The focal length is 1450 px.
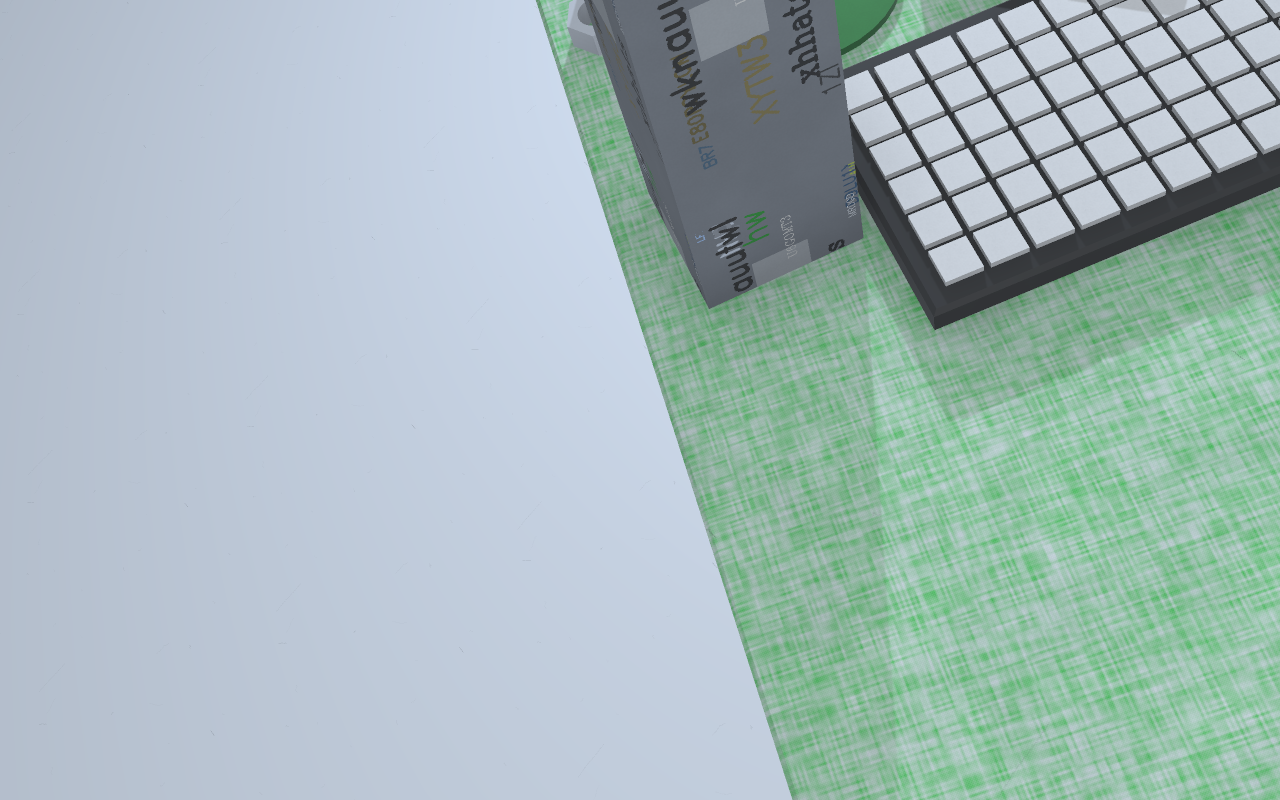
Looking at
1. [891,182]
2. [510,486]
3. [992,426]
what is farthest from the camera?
[510,486]

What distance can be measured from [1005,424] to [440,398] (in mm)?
846

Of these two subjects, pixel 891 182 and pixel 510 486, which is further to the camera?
pixel 510 486

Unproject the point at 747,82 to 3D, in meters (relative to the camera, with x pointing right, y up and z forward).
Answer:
(0.037, 0.108, 0.494)

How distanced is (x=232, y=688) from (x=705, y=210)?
2.781ft

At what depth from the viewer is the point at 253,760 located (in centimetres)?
120.1

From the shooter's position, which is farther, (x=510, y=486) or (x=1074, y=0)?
(x=510, y=486)

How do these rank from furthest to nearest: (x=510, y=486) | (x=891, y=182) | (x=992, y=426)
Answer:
(x=510, y=486), (x=891, y=182), (x=992, y=426)

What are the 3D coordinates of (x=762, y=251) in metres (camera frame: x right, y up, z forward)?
(0.049, 0.059, 0.578)

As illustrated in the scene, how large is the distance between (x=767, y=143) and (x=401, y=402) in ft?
2.821

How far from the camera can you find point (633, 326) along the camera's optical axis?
4.343 feet

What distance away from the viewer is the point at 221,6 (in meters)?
1.634

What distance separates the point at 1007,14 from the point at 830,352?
0.558 ft

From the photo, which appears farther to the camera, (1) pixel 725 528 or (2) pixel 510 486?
(2) pixel 510 486

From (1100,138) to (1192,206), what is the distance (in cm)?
4.6

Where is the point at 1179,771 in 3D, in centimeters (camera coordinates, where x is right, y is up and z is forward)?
(17.7, -12.2, 47.8)

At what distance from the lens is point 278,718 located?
121.4 centimetres

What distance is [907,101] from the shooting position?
0.606m

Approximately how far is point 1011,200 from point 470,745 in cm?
75.0

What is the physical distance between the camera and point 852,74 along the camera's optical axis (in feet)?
2.040

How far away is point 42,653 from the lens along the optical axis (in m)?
1.290

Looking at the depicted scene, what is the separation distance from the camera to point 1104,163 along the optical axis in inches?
22.52

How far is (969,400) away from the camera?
0.555 meters
